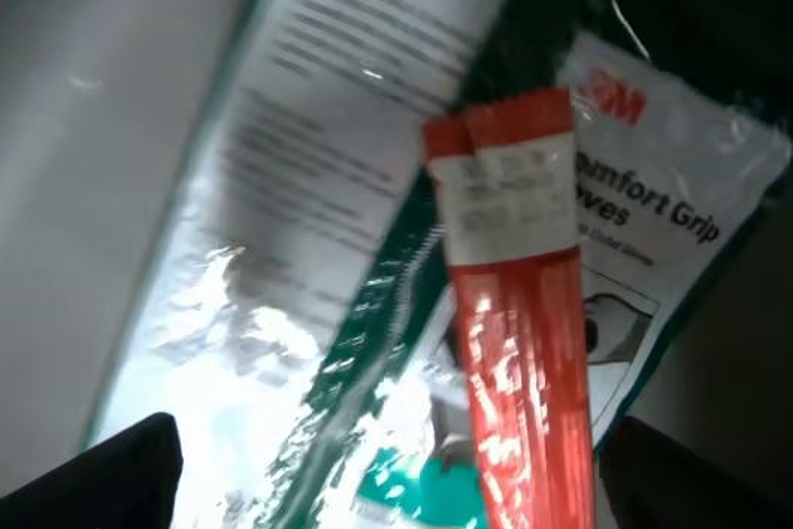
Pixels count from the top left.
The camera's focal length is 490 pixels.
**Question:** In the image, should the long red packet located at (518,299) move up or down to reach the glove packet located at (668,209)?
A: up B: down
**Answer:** A

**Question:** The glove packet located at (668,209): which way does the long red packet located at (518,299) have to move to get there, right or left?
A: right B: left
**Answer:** A

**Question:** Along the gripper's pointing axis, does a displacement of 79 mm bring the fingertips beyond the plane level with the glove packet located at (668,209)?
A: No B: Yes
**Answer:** B

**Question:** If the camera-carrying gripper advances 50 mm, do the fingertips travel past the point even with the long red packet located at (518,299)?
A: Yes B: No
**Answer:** A

